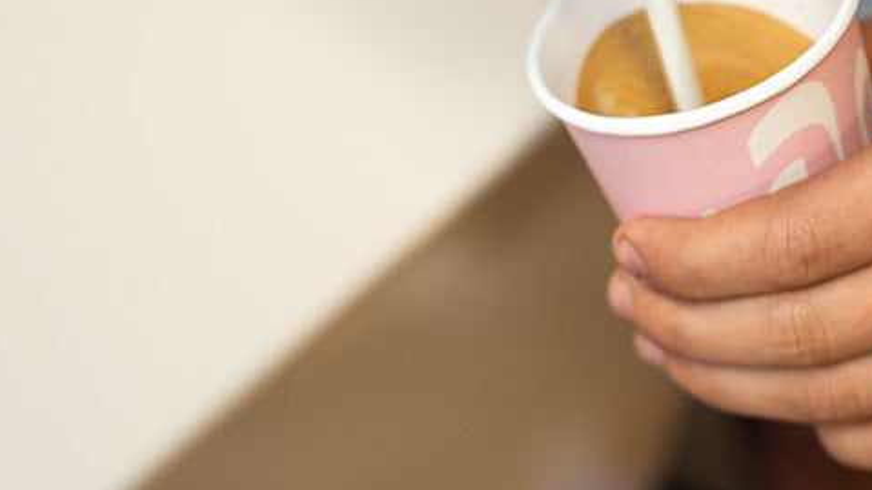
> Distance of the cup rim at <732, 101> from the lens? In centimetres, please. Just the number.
49.2
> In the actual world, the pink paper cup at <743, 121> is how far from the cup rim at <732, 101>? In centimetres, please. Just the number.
1.0
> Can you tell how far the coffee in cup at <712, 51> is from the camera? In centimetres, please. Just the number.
57.6
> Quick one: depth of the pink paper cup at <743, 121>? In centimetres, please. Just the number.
50.0
